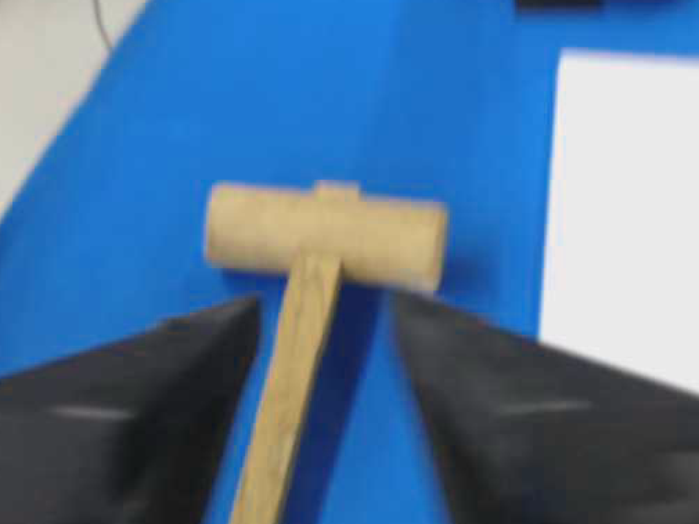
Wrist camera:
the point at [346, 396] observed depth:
39.8 centimetres
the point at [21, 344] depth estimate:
42.9 centimetres
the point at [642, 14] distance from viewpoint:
59.8 centimetres
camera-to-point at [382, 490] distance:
36.5 centimetres
